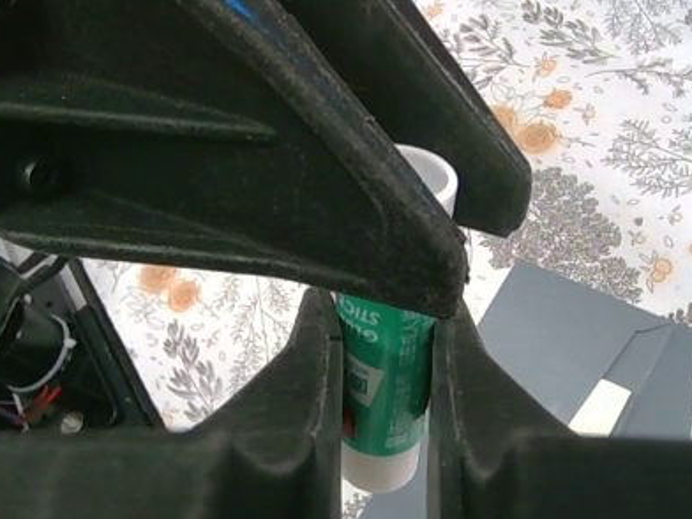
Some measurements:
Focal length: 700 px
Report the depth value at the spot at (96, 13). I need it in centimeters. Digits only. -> 10.0
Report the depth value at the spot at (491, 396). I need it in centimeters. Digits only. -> 9.2
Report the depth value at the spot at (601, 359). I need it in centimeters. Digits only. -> 41.5
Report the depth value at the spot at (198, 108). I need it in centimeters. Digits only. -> 10.0
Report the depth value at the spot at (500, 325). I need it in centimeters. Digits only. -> 45.3
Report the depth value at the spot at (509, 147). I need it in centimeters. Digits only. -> 11.4
